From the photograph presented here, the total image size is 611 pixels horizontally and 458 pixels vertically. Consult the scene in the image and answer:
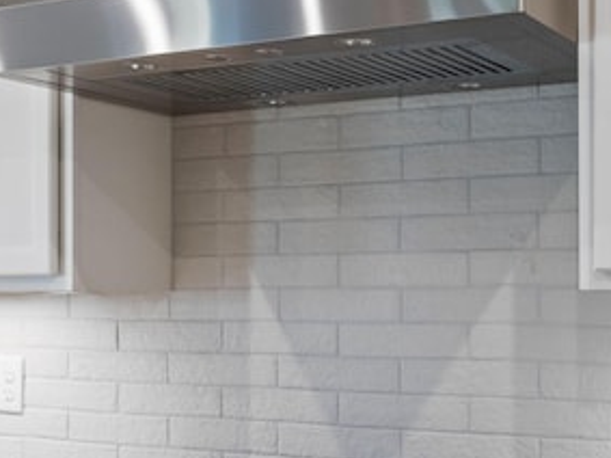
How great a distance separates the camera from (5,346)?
9.15 ft

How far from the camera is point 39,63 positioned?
2.06 meters

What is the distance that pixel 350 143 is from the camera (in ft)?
7.89

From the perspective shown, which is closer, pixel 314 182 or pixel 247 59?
pixel 247 59

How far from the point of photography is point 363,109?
2388mm

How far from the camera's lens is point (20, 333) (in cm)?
277

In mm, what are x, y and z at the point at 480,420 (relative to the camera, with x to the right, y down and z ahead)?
(313, 342, 2253)

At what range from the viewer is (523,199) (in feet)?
7.28

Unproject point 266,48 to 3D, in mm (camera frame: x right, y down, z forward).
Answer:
(-58, -269, 1912)

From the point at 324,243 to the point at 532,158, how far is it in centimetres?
44

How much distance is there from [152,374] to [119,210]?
0.37m

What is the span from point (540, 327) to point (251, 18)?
0.76 meters

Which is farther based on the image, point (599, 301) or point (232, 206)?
point (232, 206)

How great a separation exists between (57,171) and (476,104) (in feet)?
2.50

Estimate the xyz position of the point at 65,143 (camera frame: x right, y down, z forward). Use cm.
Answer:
(-43, -15, 231)

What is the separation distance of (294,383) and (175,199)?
46 cm

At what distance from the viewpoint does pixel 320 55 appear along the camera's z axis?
1.94 metres

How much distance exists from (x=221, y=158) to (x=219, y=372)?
43cm

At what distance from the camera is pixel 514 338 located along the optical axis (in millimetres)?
2224

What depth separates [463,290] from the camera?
7.47 ft
